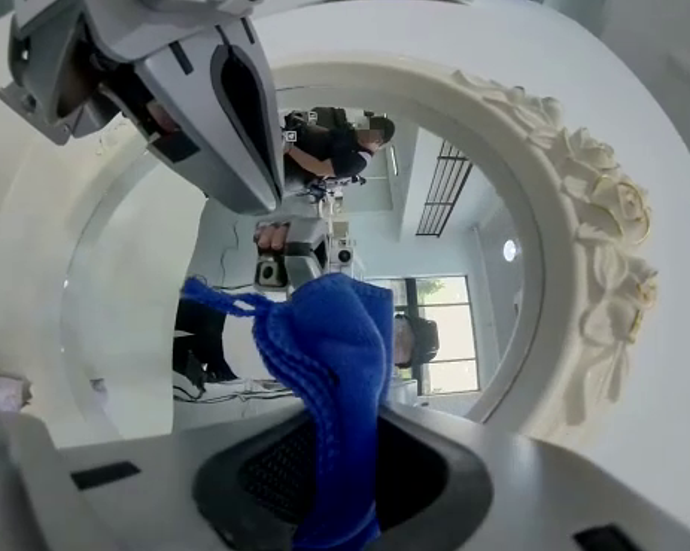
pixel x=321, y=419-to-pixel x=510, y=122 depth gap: 6.2 cm
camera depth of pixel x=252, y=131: 10.7 cm
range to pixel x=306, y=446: 7.5 cm
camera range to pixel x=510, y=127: 14.1 cm
